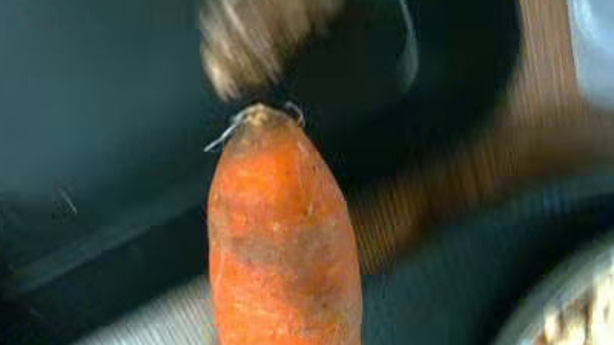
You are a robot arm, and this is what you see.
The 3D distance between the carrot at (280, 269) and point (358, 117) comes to 4.4 in.
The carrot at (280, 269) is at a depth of 2.6 in.
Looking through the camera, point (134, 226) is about 6.2 in away.
